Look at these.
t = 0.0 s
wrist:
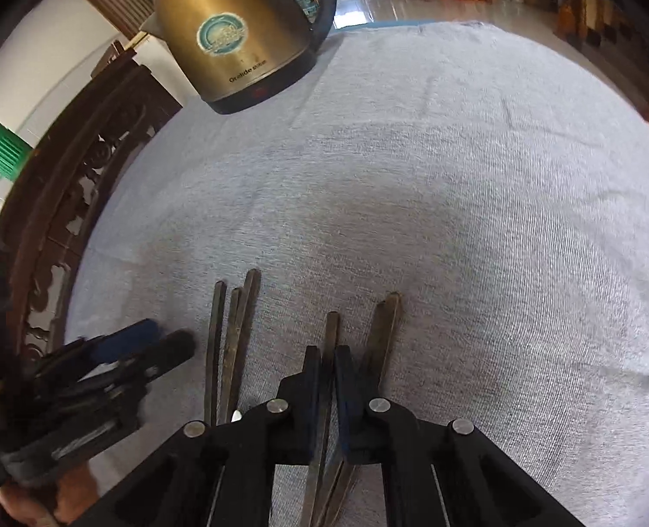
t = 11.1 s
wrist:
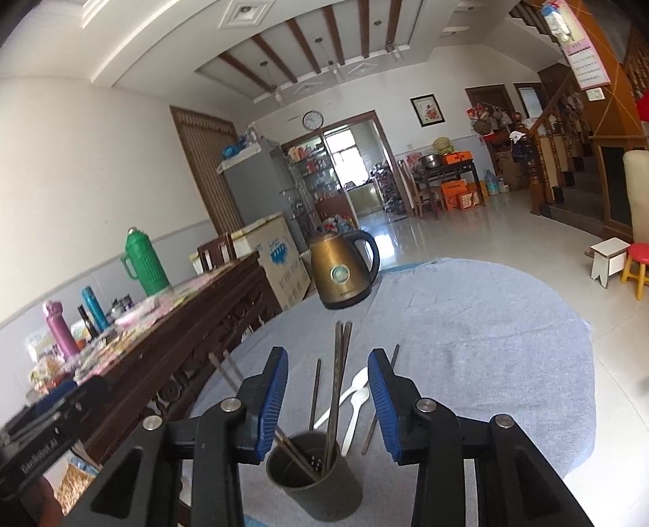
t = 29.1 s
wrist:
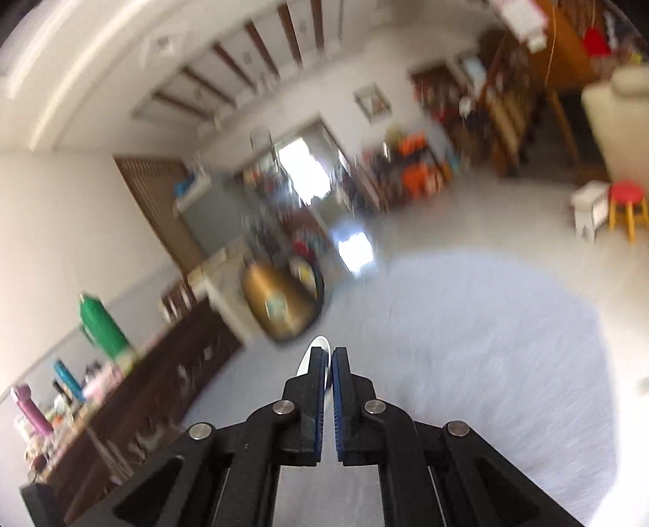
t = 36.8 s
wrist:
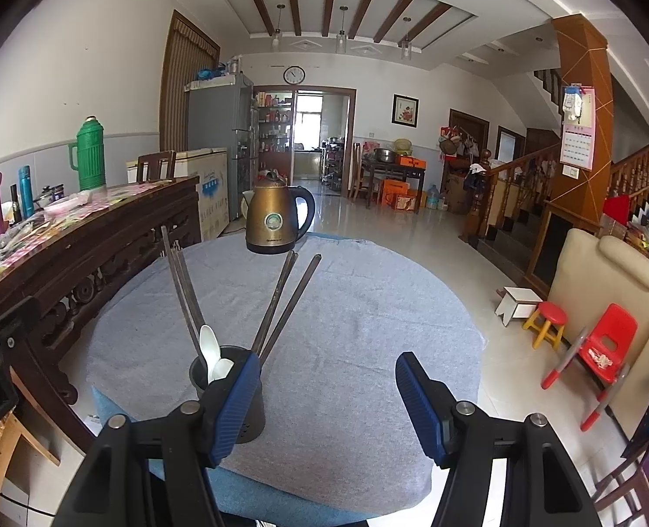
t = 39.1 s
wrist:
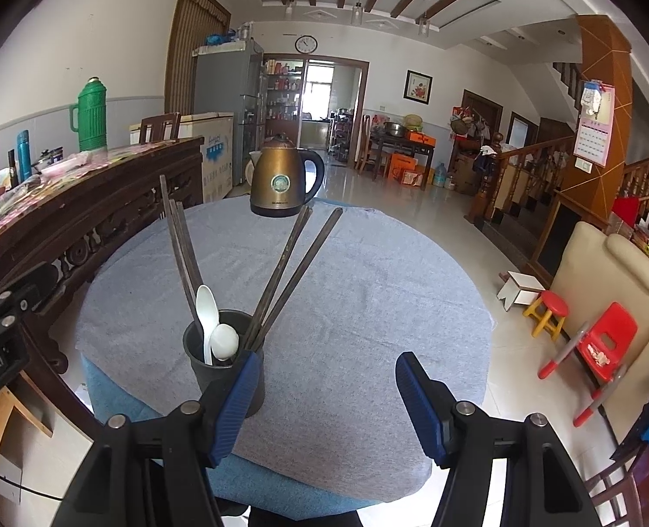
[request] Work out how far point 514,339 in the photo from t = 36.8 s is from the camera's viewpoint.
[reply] About 1.374 m.
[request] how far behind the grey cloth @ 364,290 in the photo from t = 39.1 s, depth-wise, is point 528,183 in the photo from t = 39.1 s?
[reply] About 2.061 m.
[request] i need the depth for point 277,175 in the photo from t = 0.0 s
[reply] About 0.181 m.
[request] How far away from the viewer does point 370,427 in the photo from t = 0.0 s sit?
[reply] About 0.068 m.
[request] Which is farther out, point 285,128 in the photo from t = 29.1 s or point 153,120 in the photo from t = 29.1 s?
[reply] Point 285,128 in the photo from t = 29.1 s.
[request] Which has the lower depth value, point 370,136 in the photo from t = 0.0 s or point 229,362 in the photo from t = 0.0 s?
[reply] Point 229,362 in the photo from t = 0.0 s.
